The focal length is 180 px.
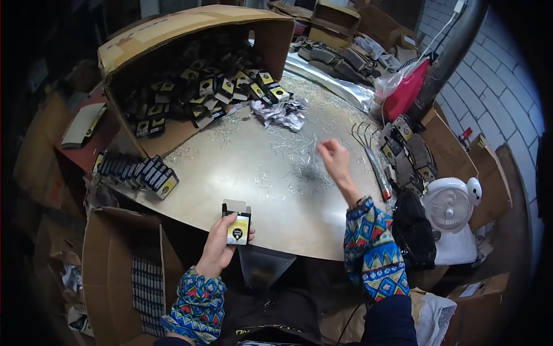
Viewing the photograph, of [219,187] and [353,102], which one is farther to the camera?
[353,102]

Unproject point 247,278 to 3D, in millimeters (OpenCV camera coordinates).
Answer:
(-86, 280, 429)

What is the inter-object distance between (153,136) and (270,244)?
1.598ft

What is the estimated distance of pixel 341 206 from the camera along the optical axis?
1.584ft

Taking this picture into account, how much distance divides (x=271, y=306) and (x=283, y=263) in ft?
0.888

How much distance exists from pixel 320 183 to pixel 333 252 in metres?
0.199

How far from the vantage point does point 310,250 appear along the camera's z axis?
41.2 centimetres

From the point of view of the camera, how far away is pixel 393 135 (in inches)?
22.95

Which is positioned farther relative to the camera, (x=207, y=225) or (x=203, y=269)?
(x=207, y=225)

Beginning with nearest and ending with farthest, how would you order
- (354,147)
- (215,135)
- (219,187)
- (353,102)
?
(219,187) < (215,135) < (354,147) < (353,102)

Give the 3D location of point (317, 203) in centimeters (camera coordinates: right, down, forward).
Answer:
(10.7, 7.0, 47.6)

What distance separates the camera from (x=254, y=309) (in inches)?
18.77

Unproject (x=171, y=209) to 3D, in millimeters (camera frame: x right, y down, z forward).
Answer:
(-274, 82, 390)

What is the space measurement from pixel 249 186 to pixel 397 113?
2.154 ft

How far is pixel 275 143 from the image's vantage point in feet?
1.790

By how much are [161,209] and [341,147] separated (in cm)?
47.4

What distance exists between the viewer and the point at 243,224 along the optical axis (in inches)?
14.43

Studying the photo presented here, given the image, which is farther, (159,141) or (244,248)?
(159,141)

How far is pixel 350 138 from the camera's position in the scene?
628 millimetres

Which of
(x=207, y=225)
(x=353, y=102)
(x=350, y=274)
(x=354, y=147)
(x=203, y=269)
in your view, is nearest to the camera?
(x=203, y=269)

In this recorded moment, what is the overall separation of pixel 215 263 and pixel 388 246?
13.70 inches

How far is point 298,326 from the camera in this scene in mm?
414

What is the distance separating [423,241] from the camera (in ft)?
1.265
